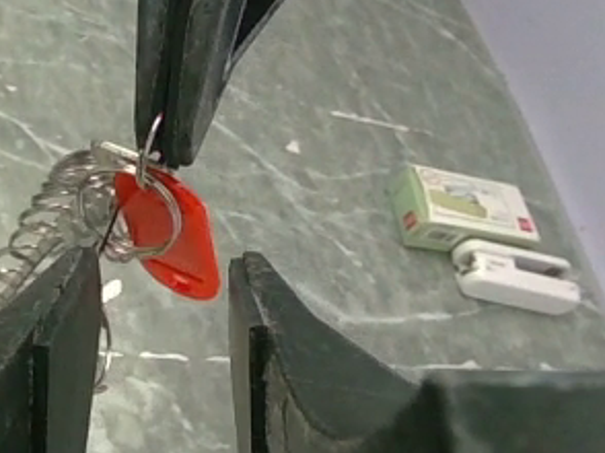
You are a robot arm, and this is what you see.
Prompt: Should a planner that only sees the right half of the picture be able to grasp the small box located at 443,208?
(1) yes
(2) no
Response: (1)

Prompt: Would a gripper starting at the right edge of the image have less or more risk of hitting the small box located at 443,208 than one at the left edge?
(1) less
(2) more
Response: (2)

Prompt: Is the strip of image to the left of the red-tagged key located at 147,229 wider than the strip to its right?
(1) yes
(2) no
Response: (2)

